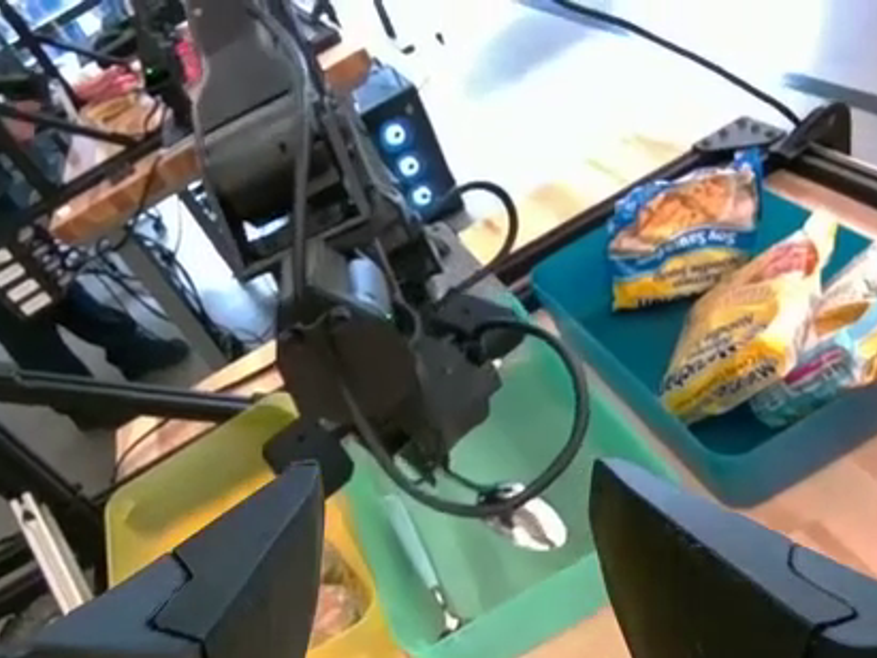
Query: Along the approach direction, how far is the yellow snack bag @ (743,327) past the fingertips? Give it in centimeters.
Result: around 30.6 cm
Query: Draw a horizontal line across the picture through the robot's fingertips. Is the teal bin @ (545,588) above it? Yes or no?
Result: no
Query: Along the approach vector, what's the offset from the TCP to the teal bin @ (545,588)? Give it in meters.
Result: around 0.225 m
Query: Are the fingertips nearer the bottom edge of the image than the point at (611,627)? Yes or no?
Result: no
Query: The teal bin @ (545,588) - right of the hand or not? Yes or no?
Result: yes
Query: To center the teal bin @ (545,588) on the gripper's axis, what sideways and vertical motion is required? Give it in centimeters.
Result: 6.7 cm right / 18.7 cm down
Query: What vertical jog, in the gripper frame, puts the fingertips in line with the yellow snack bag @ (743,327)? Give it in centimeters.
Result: 6.1 cm down
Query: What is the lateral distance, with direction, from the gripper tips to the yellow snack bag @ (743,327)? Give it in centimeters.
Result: 19.3 cm right
